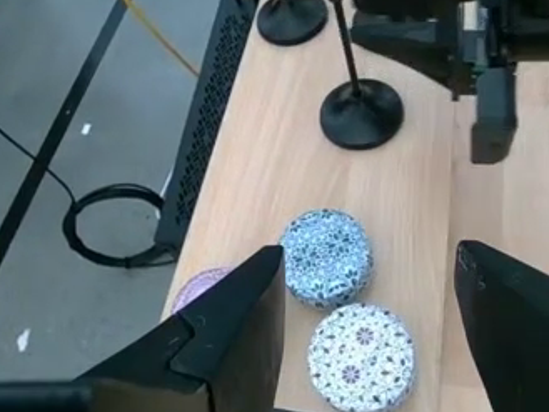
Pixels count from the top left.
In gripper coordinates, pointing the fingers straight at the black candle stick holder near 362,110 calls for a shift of 1.0 inches right and 1.9 inches down.
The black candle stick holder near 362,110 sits 13.0 inches from the gripper's fingertips.
